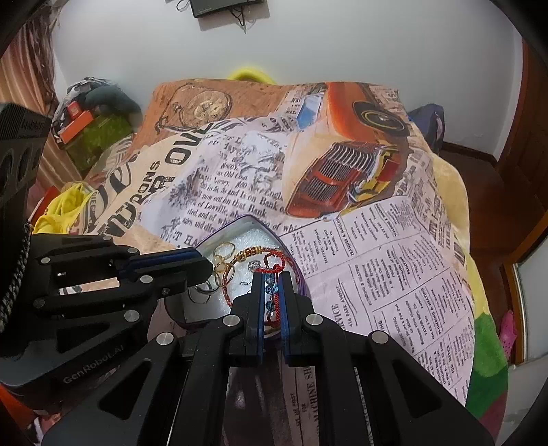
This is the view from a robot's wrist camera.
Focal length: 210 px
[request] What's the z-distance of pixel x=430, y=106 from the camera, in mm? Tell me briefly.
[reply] It's 780 mm away.
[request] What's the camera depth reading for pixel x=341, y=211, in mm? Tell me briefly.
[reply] It's about 190 mm away.
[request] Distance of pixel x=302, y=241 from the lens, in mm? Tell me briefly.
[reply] I'd estimate 178 mm.
